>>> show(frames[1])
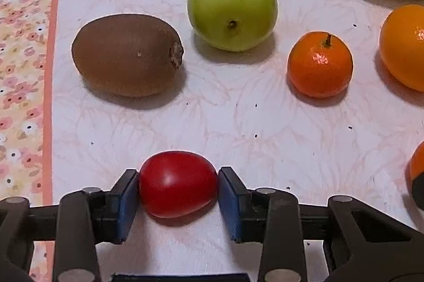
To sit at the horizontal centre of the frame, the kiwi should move right.
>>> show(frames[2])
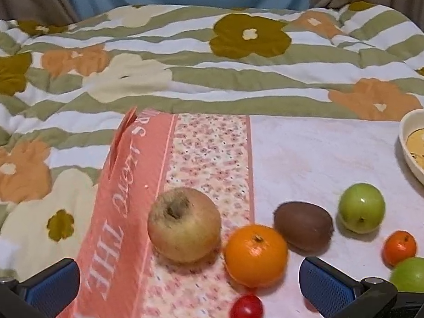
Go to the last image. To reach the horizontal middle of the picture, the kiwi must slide left.
